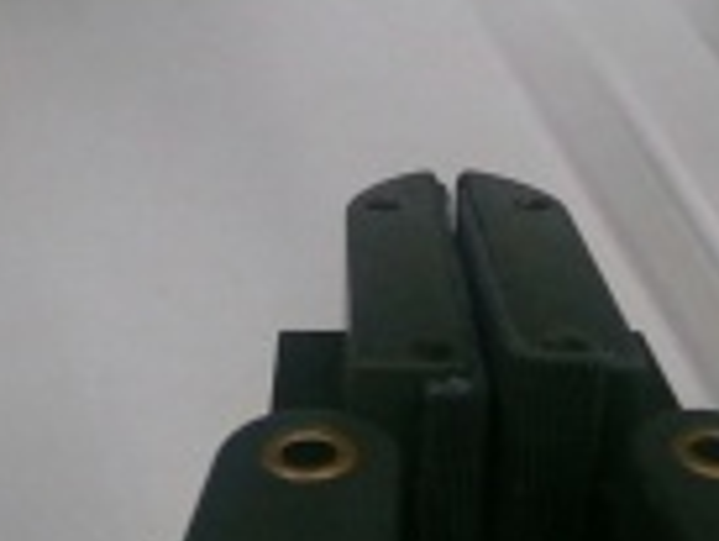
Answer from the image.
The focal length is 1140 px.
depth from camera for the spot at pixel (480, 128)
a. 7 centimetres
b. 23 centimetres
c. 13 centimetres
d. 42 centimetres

b. 23 centimetres

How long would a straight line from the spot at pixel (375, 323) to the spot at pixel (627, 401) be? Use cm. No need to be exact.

2 centimetres

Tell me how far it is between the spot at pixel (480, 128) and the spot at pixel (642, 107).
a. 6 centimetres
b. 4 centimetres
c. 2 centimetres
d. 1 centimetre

b. 4 centimetres

